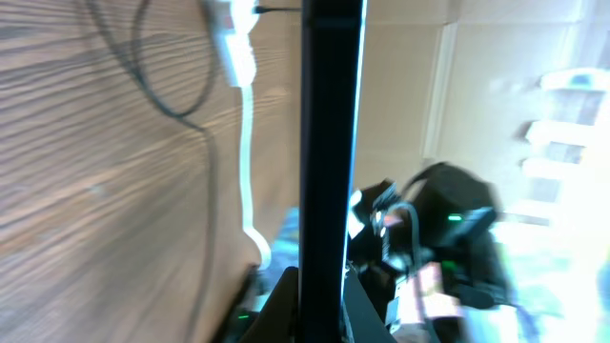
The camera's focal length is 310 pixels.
estimated depth of the phone at pixel (328, 143): 5 centimetres
depth reading for point (45, 263): 24 centimetres
distant one of point (291, 219), point (112, 115): point (291, 219)
point (141, 161) z distance from camera: 34 centimetres
line length the phone at pixel (328, 143) to point (61, 21): 29 centimetres
